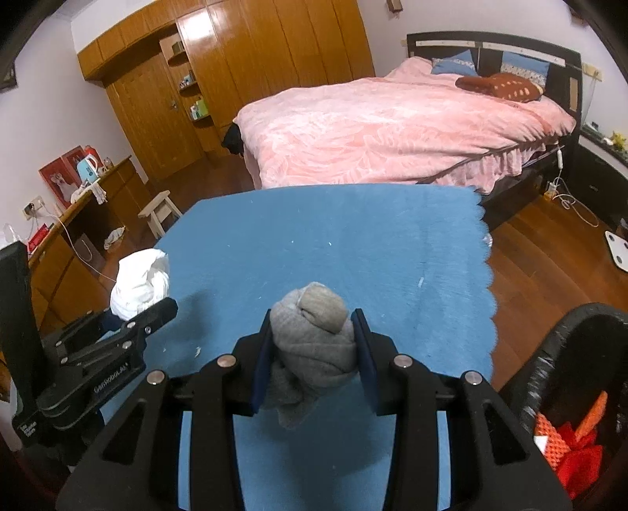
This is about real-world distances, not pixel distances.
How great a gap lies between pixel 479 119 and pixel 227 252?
0.84 metres

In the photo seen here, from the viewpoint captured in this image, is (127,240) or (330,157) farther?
(127,240)

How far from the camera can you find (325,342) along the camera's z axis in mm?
93

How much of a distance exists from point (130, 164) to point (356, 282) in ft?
7.87

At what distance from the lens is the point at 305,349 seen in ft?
0.30

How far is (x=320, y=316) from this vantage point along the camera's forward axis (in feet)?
0.31

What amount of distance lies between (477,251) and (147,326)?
1.086 feet

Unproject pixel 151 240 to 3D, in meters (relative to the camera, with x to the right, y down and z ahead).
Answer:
(-1.313, -0.140, 1.608)

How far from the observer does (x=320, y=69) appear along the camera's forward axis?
2.37 metres

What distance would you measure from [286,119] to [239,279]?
58.9 centimetres

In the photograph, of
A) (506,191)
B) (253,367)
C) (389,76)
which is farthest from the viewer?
(389,76)

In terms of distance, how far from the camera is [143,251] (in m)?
0.17

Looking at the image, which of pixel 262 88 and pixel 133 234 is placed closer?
pixel 133 234

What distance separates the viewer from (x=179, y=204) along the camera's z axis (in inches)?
78.18

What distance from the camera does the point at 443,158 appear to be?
548 millimetres

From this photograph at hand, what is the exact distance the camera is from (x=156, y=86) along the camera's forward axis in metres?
2.08

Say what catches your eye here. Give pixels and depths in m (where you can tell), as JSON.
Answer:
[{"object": "blue cloth", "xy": [353, 244], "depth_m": 0.295}, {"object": "black trash bag", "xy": [557, 353]}, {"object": "balled grey wad", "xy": [314, 338], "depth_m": 0.094}, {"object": "white wad", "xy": [137, 283], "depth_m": 0.154}]

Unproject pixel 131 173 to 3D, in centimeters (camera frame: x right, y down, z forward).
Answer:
(-165.4, -76.4, 159.6)
